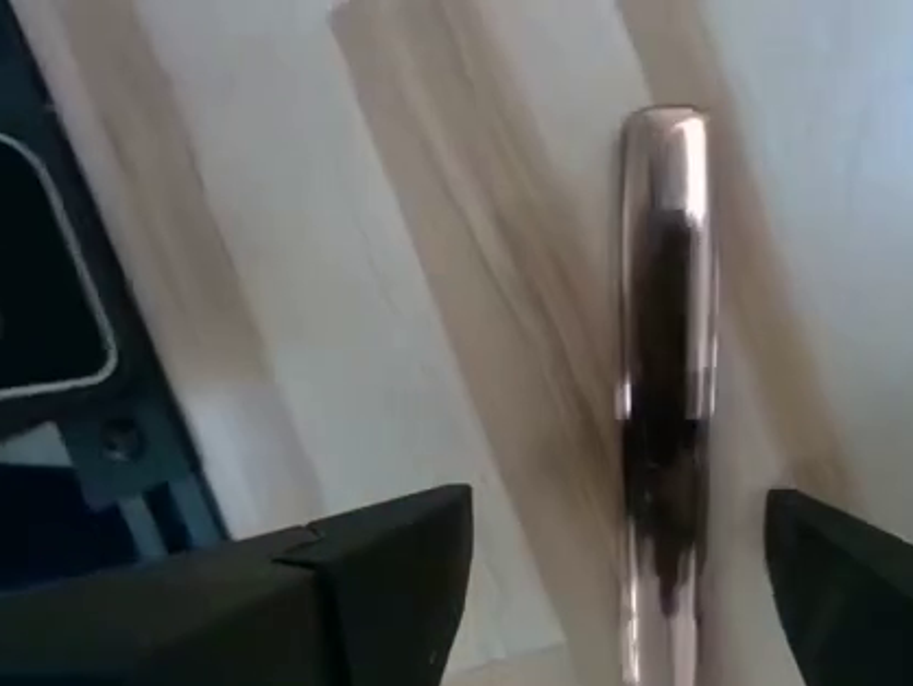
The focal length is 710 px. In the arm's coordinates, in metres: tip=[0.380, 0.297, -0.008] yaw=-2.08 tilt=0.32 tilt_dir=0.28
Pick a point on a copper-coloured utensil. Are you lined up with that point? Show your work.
Copper-coloured utensil: at (660, 328)
Where the gripper would land: (622, 517)
Offset right in the picture ≈ 0.005 m
Offset up in the picture ≈ 0.029 m
Picture right, in the arm's axes = (cos(yaw), sin(yaw)) = (cos(-2.08), sin(-2.08)) = (-0.487, -0.873)
Picture up, in the arm's axes = (-sin(yaw), cos(yaw)) = (0.873, -0.487)
Move = offset right × picture right + offset up × picture up = 0.005 × (-0.487, -0.873) + 0.029 × (0.873, -0.487) = (0.023, -0.018) m
New position = tip + move = (0.380, 0.297) + (0.023, -0.018) = (0.403, 0.279) m
Distance to move = √(0.023² + (-0.018)²) = 0.029 m
Lined up (within 0.02 m)? 0.029 ≥ 0.02, so no
